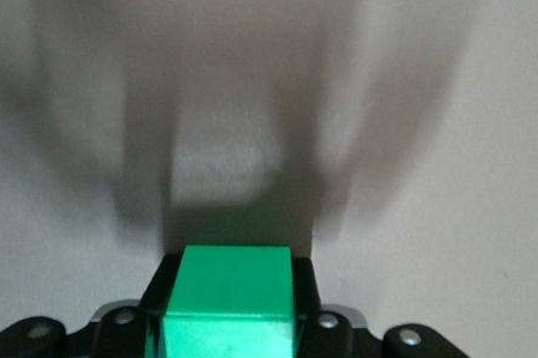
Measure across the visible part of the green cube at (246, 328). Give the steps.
Actual size ≈ 3.2 cm
Opposite edges: (163, 328), (295, 328)
Size in the image = 295 - 163 = 132 px
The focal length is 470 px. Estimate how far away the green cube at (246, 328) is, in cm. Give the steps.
Depth = focal length × actual size / size in the image = 470 × 3.2 / 132 = 11.4 cm
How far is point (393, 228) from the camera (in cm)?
15.2
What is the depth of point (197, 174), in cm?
14.2
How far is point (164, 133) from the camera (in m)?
0.14
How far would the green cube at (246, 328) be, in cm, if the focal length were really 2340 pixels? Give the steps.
Depth = focal length × actual size / size in the image = 2340 × 3.2 / 132 = 56.7 cm
